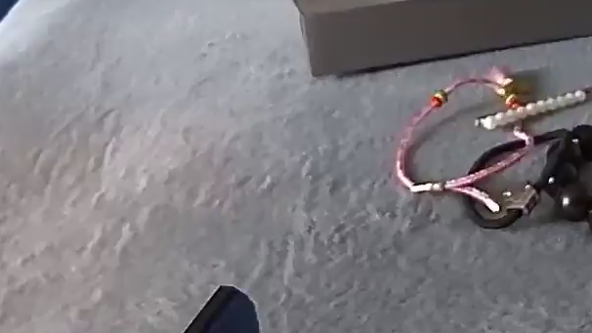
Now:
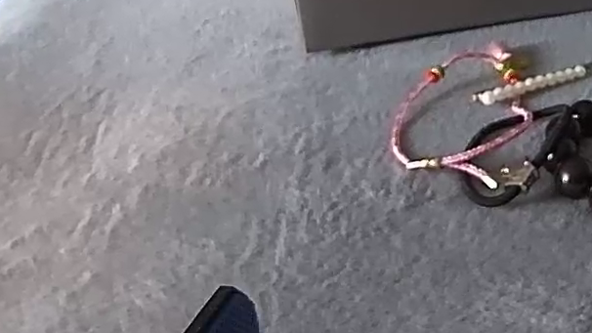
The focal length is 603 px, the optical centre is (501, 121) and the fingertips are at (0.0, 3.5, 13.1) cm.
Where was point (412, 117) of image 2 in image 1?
[416, 141]
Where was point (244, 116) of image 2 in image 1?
[251, 139]
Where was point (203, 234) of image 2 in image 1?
[213, 255]
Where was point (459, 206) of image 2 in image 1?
[463, 229]
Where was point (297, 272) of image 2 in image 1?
[306, 292]
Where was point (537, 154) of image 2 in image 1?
[538, 178]
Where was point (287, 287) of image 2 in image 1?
[296, 306]
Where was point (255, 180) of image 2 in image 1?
[263, 202]
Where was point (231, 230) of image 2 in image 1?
[240, 251]
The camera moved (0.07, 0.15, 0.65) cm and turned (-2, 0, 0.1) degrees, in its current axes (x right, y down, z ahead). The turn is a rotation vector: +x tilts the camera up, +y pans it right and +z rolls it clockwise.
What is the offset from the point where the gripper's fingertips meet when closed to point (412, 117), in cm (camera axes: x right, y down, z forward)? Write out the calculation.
In image 1: (416, 141)
Lens distortion: small
Without the rotation = (416, 141) rotated by (2, 0, -0.1) degrees = (416, 120)
Parallax in x = 416 - 412 = 4 px, too small to triangulate
Estimated depth ≈ 25.5 cm
Right of the camera = (x - centre x) · depth / focal length = (412 - 501) · 25.5 / 603 = -3.8 cm
Down from the camera = (y - centre y) · depth / focal length = (117 - 121) · 25.5 / 603 = -0.2 cm
From the fingertips = (right, down, depth) - fingertips = (-3.8, -0.2, 25.5) - (0.0, 3.5, 13.1) = (-3.8, -3.7, 12.4) cm
Between the fingers? no
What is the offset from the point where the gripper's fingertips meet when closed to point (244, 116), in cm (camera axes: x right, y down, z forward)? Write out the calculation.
In image 1: (251, 139)
Lens distortion: too large to triangulate
Estimated depth ≈ 25.8 cm
Right of the camera ≈ -11.7 cm
Down from the camera ≈ -0.2 cm
From the fingertips = (right, down, depth) - fingertips = (-11.7, -0.2, 25.8) - (0.0, 3.5, 13.1) = (-11.7, -3.7, 12.7) cm
Between the fingers? no
